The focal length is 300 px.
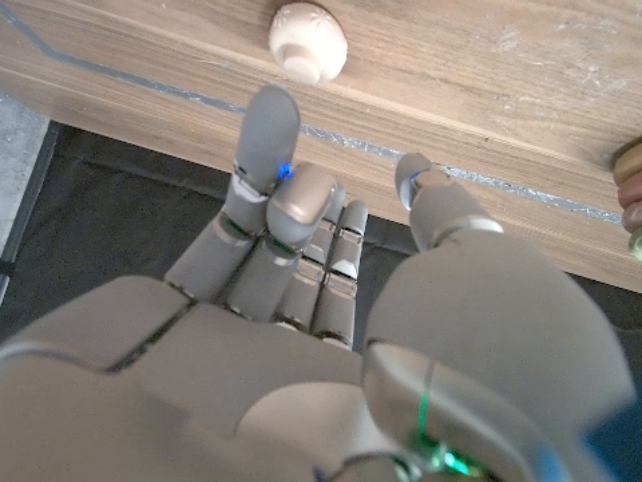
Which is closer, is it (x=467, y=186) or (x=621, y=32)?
(x=621, y=32)

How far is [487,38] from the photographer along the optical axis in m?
0.169

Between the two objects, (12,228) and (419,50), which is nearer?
(419,50)

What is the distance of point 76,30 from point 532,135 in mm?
388

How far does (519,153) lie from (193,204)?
1.619 ft

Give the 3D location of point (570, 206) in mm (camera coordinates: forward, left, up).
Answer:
(333, -269, 33)

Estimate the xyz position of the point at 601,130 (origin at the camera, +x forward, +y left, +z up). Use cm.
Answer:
(21.4, -19.2, 6.9)

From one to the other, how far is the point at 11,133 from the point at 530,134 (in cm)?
74.0

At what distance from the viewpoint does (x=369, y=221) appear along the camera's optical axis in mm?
567

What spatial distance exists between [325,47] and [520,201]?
0.950 feet

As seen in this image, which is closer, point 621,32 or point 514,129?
point 621,32

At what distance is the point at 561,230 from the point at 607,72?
11.42 inches

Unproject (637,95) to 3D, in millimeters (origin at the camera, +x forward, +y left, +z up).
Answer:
(179, -180, 76)

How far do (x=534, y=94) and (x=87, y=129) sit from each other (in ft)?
2.175

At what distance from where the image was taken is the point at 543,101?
0.659ft

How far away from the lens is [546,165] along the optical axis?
0.270m

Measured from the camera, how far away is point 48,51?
0.308 metres

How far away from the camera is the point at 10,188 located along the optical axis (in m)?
0.515

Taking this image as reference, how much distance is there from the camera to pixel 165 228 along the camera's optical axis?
53.7 cm

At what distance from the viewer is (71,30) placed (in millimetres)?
263

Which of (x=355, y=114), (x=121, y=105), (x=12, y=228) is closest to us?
(x=355, y=114)

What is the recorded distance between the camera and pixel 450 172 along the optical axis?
0.327 m

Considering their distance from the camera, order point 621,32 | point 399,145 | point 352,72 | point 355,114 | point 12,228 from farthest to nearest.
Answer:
point 12,228 > point 399,145 > point 355,114 > point 352,72 > point 621,32
